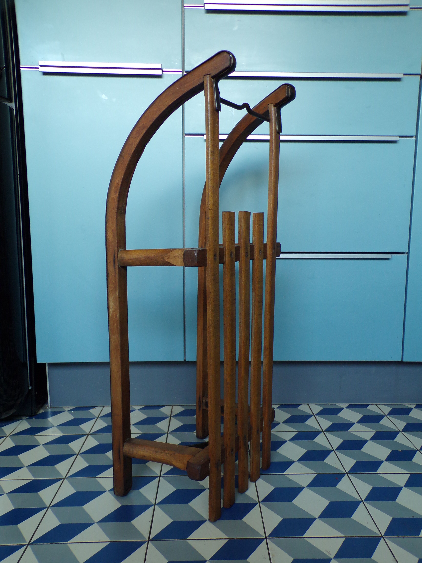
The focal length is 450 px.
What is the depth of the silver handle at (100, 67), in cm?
113.3
